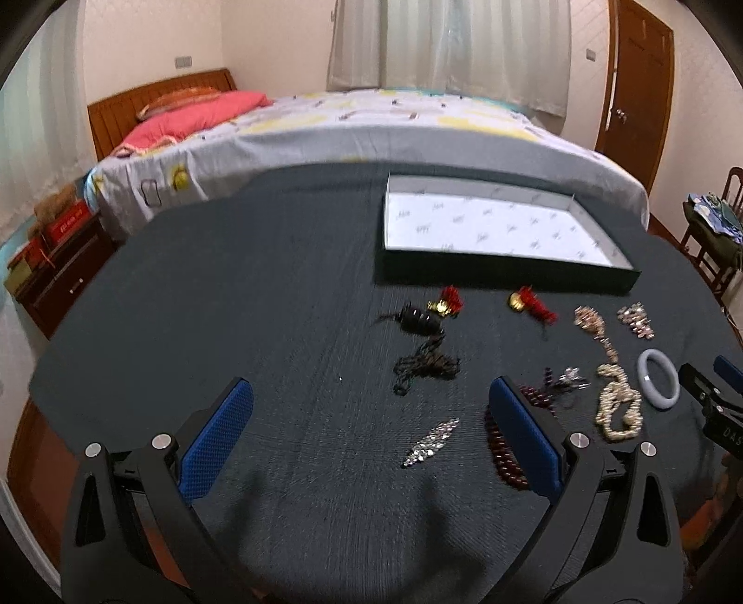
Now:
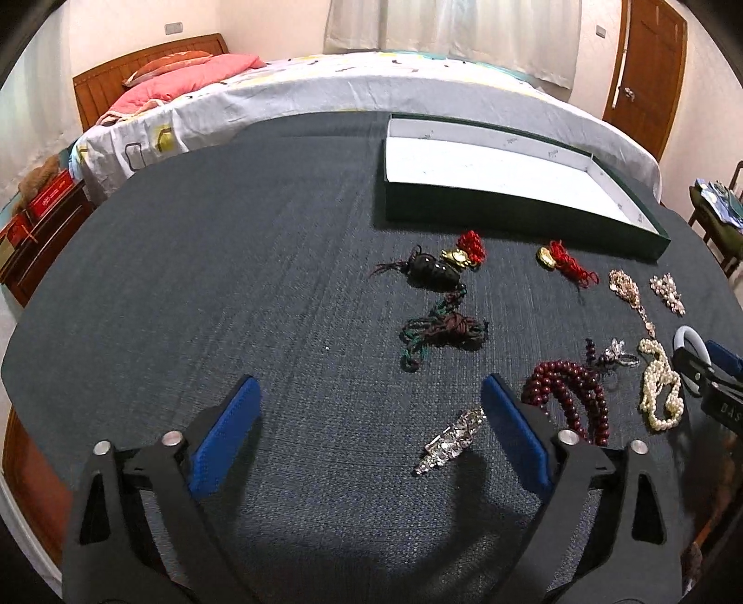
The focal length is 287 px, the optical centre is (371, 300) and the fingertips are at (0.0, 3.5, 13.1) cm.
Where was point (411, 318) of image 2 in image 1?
[402, 357]
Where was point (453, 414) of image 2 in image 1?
[432, 425]
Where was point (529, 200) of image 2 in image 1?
[503, 257]
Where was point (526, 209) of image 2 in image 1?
[501, 264]
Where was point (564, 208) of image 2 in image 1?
[535, 260]
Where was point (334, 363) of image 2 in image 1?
[345, 389]
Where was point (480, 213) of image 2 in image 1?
[461, 269]
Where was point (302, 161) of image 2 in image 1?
[312, 219]
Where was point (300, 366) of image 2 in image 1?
[321, 391]
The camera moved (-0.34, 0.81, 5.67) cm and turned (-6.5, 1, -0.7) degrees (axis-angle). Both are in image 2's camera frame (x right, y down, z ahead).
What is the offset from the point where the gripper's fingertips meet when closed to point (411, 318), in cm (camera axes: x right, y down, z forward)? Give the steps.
Match in image 1: (402, 357)
Lens distortion: small
Without the rotation = (402, 357) rotated by (6.5, -1, 0.7) degrees = (396, 324)
Parallax in x = 396 - 411 = -15 px
Pixels from centre = 396 - 371 = 25 px
Depth = (focal length × move right - pixels from centre × move ahead) / parallax = (287 × (-0.34) - 25 × 5.67) / (-15) = (-97.58 - 141.75) / (-15) = -239.33 / (-15) = 16.0 cm
Right of the camera = (x - centre x) × depth / focal length = (411 - 371) × 16.0 / 287 = 2.2 cm
Down from the camera = (y - centre y) × depth / focal length = (318 - 300) × 16.0 / 287 = 1.0 cm
From the fingertips = (right, down, depth) - fingertips = (2.2, 1.0, 16.0) - (0.0, 3.5, 13.1) = (2.2, -2.5, 2.9) cm
Between the fingers? no
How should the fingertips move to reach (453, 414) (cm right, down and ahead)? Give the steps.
Match in image 1: (432, 425)
Lens distortion: small
Without the rotation = (432, 425) rotated by (6.5, -1, 0.7) degrees = (423, 388)
Parallax in x = 423 - 453 = -30 px
Pixels from centre = 423 - 371 = 52 px
Depth = (focal length × move right - pixels from centre × move ahead) / parallax = (287 × (-0.34) - 52 × 5.67) / (-30) = (-97.58 - 294.84) / (-30) = -392.42 / (-30) = 13.1 cm
Right of the camera ≈ 4.1 cm
Down from the camera ≈ 5.7 cm
From the fingertips = (right, down, depth) - fingertips = (4.1, 5.7, 13.1) - (0.0, 3.5, 13.1) = (4.1, 2.2, 0.0) cm
Between the fingers? no
